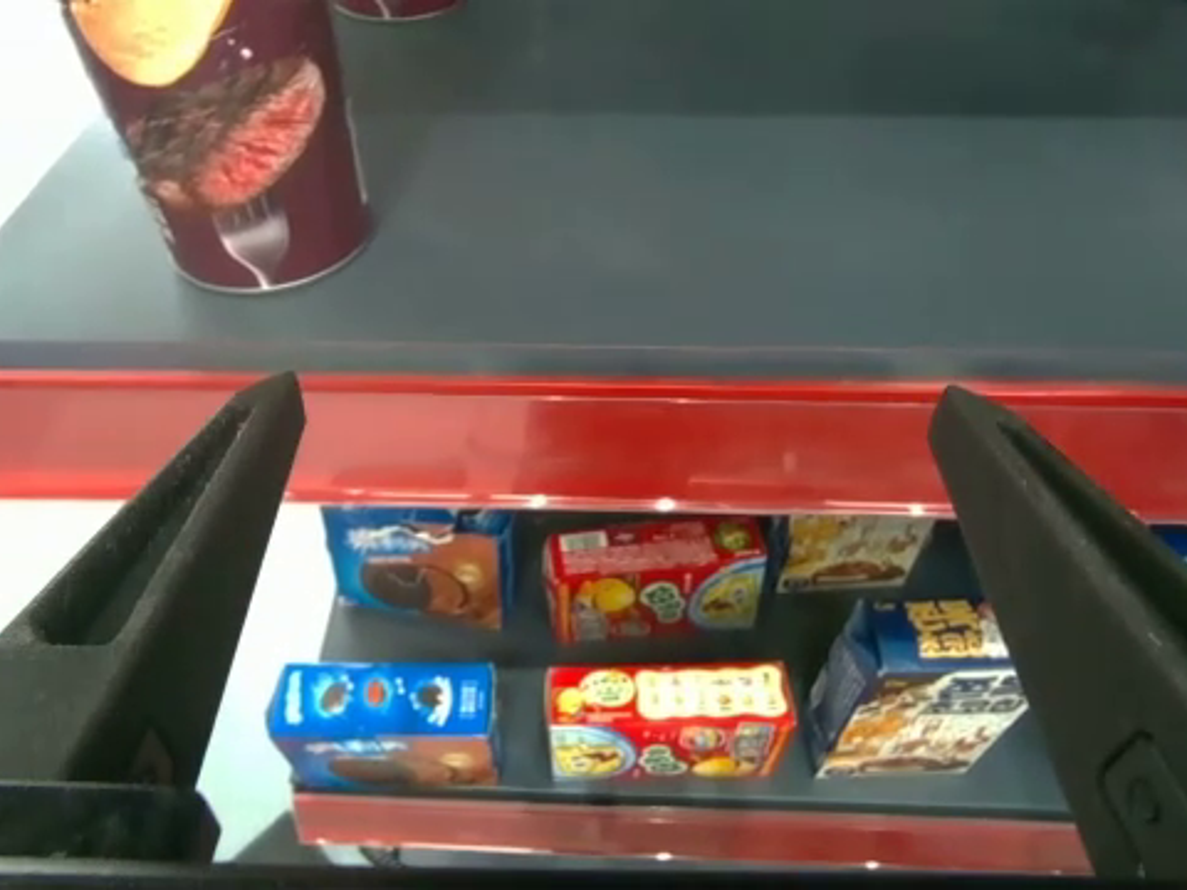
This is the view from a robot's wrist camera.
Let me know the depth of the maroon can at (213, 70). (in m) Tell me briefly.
The camera is 0.194 m from the maroon can at (213, 70).
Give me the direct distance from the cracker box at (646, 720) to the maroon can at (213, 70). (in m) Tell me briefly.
Straight line: 0.407 m.
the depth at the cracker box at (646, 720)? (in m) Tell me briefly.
I'd say 0.481 m.
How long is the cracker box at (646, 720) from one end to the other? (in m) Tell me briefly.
It comes to about 0.147 m.
